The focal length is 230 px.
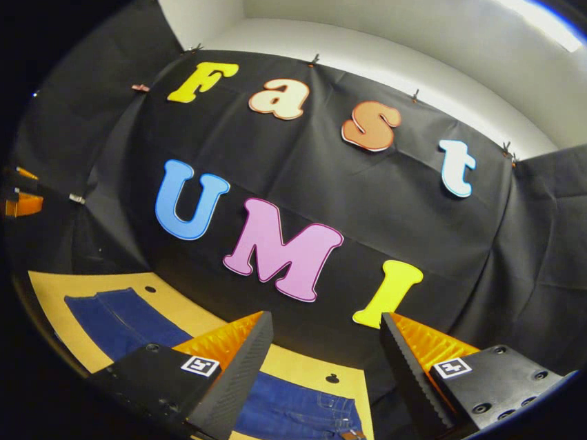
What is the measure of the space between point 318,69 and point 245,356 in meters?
1.076

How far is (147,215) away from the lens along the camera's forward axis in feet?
2.432

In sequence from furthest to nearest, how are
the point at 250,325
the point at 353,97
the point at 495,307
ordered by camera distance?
the point at 353,97 → the point at 495,307 → the point at 250,325

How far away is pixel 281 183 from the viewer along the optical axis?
71.4 cm

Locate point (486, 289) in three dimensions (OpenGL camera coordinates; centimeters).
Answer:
(68.5, -30.1, -53.2)

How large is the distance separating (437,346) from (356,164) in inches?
27.12

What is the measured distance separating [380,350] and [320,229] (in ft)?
1.868

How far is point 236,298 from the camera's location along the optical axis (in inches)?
28.67

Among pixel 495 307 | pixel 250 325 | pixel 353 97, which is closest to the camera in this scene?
pixel 250 325

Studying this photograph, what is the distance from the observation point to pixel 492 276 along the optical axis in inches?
20.93

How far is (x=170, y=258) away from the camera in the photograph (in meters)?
0.753

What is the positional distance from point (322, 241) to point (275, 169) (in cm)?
31.2

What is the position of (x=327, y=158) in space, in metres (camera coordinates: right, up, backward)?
(0.108, 0.229, -0.696)

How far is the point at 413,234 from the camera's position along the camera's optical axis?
626 mm

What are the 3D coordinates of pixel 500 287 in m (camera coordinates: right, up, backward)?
(0.714, -0.289, -0.484)

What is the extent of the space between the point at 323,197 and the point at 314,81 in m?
0.585

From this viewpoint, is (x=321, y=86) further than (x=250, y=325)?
Yes

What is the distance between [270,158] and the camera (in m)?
0.728

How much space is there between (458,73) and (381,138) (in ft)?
3.269

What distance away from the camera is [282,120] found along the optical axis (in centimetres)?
73.3

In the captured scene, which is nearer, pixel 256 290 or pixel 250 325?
pixel 250 325

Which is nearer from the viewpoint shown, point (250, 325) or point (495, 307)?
point (250, 325)

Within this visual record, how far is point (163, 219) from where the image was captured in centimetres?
73.2
